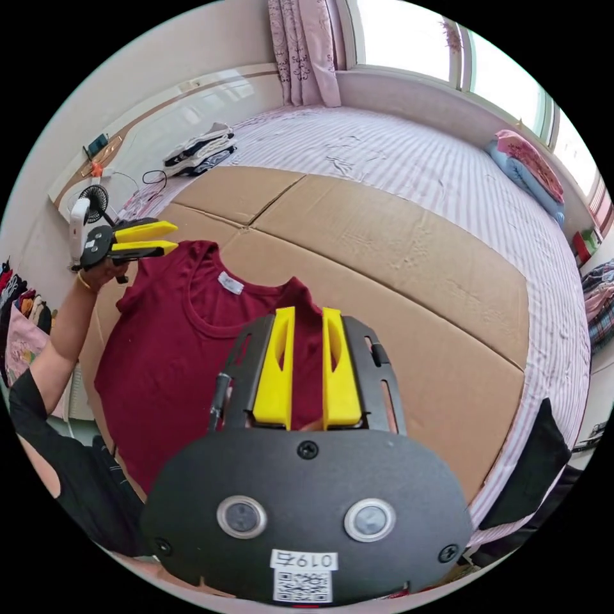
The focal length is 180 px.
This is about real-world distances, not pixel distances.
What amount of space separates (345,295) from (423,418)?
26.7 cm

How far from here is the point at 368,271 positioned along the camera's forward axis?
13.83 inches

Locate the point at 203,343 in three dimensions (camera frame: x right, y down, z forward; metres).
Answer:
(-0.212, 0.065, 0.327)

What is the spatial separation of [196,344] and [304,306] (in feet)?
0.789

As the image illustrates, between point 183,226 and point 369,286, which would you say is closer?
point 369,286

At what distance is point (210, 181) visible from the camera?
61.9 centimetres

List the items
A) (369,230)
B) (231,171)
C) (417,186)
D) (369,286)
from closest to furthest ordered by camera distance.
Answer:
(369,286), (369,230), (417,186), (231,171)

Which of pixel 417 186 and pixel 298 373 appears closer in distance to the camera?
pixel 298 373

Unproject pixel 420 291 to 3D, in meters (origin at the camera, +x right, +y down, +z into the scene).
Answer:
(0.227, -0.041, 0.321)

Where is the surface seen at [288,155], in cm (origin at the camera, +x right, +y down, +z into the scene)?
(-9.5, -74.8, 67.1)

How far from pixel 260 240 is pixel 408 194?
1.700 feet

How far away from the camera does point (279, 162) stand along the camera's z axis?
0.647m

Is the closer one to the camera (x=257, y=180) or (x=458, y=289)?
(x=458, y=289)

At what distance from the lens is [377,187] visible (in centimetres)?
51.5

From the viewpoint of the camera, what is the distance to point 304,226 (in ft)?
1.380

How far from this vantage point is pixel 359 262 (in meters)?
0.361

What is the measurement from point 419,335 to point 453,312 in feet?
0.334

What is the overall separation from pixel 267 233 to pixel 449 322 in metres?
0.462

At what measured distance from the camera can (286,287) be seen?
12.86 inches

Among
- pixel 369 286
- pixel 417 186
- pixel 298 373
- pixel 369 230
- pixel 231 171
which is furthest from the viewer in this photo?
pixel 231 171

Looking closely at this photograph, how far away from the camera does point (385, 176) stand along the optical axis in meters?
0.536

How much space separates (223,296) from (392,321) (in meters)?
0.346

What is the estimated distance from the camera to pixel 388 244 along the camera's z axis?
0.371 metres
